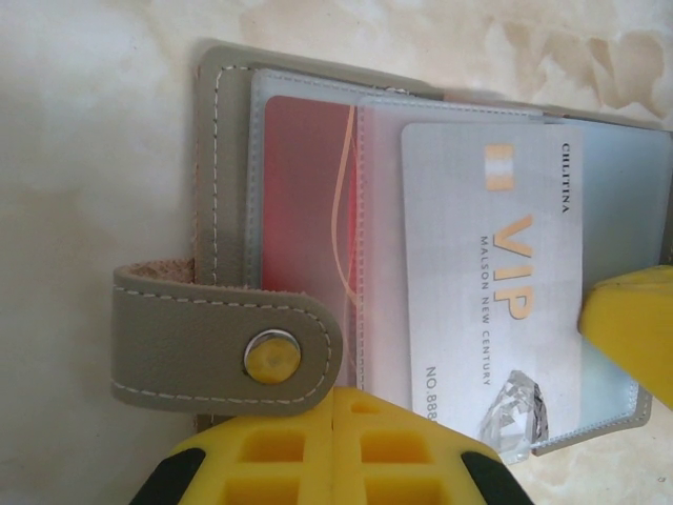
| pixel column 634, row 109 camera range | 14 cm |
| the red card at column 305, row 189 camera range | 9 cm |
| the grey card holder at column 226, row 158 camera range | 9 cm |
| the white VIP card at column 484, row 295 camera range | 10 cm |
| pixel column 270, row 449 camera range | 7 cm |
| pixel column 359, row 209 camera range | 9 cm |
